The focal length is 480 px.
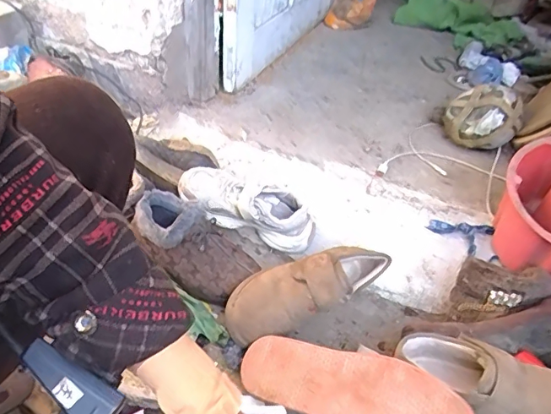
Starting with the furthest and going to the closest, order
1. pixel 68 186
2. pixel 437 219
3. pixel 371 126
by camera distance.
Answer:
pixel 371 126, pixel 437 219, pixel 68 186

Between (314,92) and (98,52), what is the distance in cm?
52.7

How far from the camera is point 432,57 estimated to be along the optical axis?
4.768ft

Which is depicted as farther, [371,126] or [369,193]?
[371,126]

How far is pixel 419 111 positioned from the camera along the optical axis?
3.853ft

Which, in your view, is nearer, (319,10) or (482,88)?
(482,88)

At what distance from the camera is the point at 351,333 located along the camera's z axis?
705 mm

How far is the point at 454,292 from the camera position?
0.691m

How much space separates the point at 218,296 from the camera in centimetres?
69.8

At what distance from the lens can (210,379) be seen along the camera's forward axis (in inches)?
12.01

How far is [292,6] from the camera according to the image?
135.9cm

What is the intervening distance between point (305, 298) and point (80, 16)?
0.803 meters

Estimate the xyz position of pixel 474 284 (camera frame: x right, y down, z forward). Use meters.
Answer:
(0.273, 0.106, 0.674)

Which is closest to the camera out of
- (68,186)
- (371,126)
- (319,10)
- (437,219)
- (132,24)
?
(68,186)

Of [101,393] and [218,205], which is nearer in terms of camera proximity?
[101,393]

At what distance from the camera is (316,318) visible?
721mm

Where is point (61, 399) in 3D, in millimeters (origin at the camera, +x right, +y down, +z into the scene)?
(-130, 117, 281)

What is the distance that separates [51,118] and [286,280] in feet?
1.322

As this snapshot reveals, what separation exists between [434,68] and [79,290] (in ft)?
4.389

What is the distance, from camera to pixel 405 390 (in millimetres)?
529

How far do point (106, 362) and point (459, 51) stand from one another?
4.850 feet

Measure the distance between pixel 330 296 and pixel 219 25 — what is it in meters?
0.692

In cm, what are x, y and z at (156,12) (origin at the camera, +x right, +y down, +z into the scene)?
(-23.7, -38.7, 93.5)
